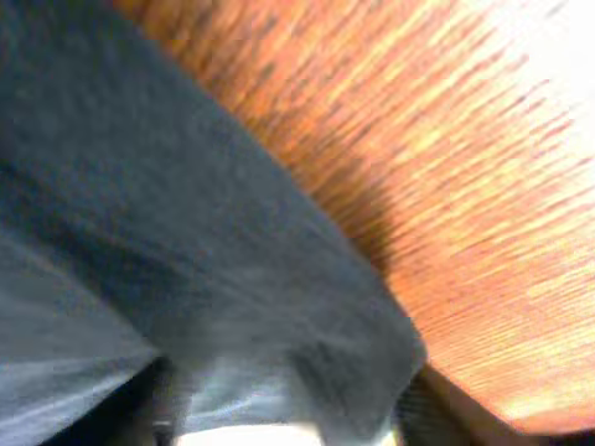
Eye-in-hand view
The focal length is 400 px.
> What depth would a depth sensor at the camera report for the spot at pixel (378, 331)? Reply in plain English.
The range from the camera to the spot at pixel (378, 331) is 79 mm.
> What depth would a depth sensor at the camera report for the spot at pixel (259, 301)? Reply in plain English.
The camera is separated from the spot at pixel (259, 301) by 71 mm.
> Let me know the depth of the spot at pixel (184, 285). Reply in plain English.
From the viewpoint of this photo, the spot at pixel (184, 285) is 66 mm away.
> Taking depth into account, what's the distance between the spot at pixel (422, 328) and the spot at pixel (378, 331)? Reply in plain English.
Measured point to point, the spot at pixel (422, 328) and the spot at pixel (378, 331) are 12 mm apart.
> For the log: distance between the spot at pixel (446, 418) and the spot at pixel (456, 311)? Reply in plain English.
Measured in 3D, the distance from the spot at pixel (446, 418) to the spot at pixel (456, 311) is 20 mm.
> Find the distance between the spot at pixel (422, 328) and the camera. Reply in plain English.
Along the camera's viewing axis, the spot at pixel (422, 328) is 85 mm out.
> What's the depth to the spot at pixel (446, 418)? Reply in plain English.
The estimated depth of the spot at pixel (446, 418) from the camera is 69 mm.
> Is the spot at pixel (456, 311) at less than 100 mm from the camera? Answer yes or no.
yes
